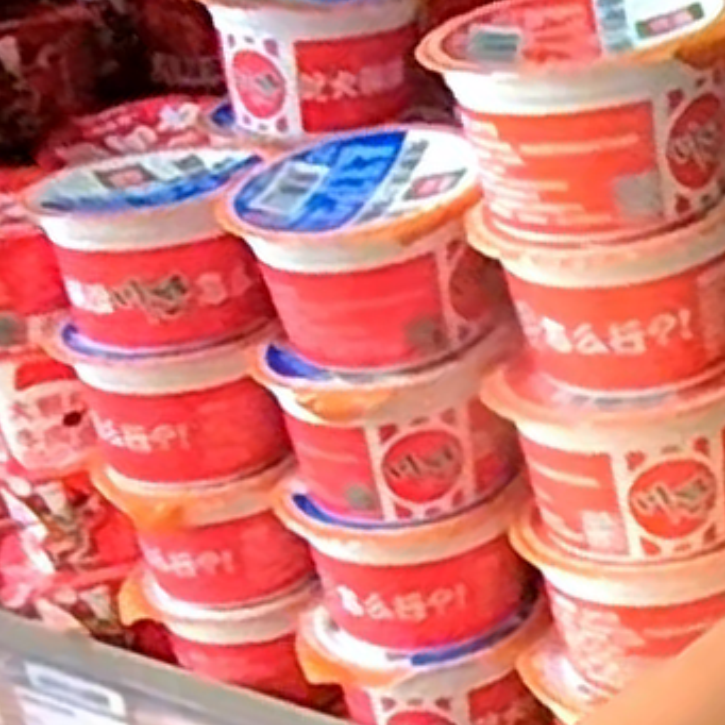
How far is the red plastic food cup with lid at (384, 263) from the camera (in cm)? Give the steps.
Edge pixels: (228, 228), (476, 168)
Real size ≈ 6.8 cm
Size in the image = √((476 - 228)² + (228 - 168)²) = 255 px
Focal length ≈ 1550 px
Depth = focal length × real size / size in the image = 1550 × 6.8 / 255 = 41.3 cm
